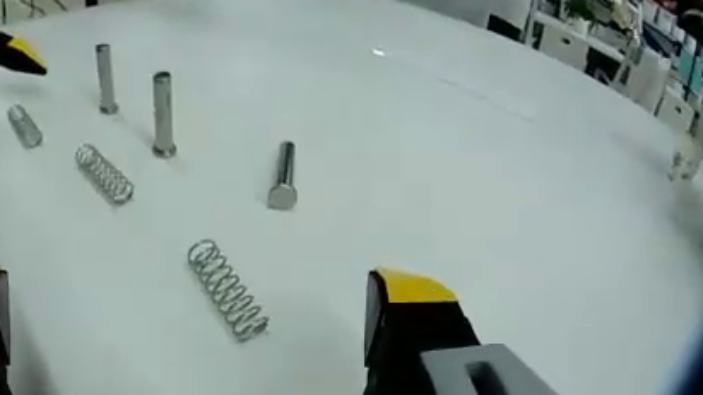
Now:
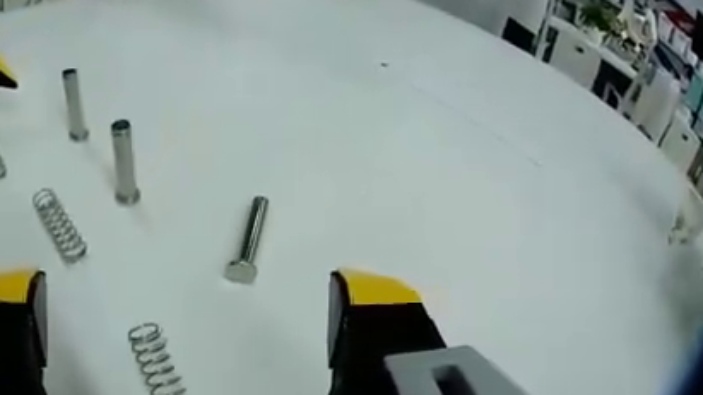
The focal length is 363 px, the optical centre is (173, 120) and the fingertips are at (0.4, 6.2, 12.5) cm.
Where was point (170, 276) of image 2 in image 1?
[215, 207]
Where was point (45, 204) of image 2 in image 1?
[87, 158]
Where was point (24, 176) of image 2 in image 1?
[59, 145]
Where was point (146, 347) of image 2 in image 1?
[205, 267]
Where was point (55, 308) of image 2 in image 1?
[107, 244]
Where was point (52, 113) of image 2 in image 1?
[79, 95]
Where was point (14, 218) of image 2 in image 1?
[54, 176]
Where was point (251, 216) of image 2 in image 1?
[285, 155]
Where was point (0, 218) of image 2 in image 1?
[39, 178]
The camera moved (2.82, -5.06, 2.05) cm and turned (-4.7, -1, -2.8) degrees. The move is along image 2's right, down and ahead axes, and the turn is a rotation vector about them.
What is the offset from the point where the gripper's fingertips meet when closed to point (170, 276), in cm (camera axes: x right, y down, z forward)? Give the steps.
Match in image 1: (215, 207)
Lens distortion: too large to triangulate
Depth by eye ~ 18.6 cm
Right of the camera ~ -0.2 cm
Down from the camera ~ 8.6 cm
Offset = (right, down, depth) - fingertips = (-0.2, 8.6, 18.6) - (0.4, 6.2, 12.5) = (-0.6, 2.4, 6.1) cm
Would closing now pinch that exact spot? no
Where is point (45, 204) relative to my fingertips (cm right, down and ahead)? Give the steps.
Match in image 1: (87, 158)
Lens distortion: small
With the camera's turn undone = (87, 158) rotated by (4.7, 1, 2.8) degrees = (93, 124)
Disparity in y = 124 - 204 = -80 px
Pixels from centre = 124 - 120 = 4 px
Depth = (focal length * move down - pixels from centre * move ahead) / disparity = (363 * (-5.06) - 4 * 2.05) / (-80) = (-1836.78 - 8.2) / (-80) = -1844.98 / (-80) = 23.1 cm
Right of the camera ~ -8.7 cm
Down from the camera ~ 5.7 cm
Offset = (right, down, depth) - fingertips = (-8.7, 5.7, 23.1) - (0.4, 6.2, 12.5) = (-9.1, -0.5, 10.6) cm
Would closing now pinch that exact spot? no
